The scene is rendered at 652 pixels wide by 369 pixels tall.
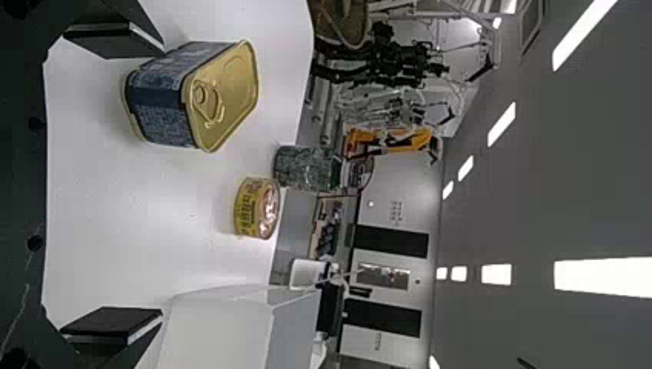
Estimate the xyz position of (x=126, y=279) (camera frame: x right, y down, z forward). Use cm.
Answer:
(-13.9, 6.7, 23.0)

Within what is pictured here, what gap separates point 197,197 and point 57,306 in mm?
139

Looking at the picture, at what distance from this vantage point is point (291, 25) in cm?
51.6

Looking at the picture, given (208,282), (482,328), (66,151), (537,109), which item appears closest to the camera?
(66,151)

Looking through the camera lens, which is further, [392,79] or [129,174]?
[392,79]

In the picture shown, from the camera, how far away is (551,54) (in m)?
4.00

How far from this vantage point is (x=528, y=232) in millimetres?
4050

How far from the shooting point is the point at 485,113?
6.53 meters

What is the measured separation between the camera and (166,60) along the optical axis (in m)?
0.22

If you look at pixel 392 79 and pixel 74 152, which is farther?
pixel 392 79

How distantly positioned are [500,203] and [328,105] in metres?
3.07

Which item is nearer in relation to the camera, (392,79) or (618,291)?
(618,291)

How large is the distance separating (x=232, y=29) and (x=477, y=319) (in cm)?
627.7

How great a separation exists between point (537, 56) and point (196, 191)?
5316 mm

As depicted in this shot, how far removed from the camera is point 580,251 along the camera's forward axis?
294.8 centimetres

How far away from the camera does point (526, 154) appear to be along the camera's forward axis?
4.41m

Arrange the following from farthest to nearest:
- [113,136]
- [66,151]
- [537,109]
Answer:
[537,109] → [113,136] → [66,151]

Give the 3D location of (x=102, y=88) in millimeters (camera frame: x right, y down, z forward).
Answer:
(-132, -56, 194)

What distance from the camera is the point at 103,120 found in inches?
7.80

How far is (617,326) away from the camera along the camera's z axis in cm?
238.4

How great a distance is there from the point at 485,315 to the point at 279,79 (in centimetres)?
575.4

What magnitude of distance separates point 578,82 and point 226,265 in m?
4.11

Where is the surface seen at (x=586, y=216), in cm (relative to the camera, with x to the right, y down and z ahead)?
(230.0, 29.1, 291.2)
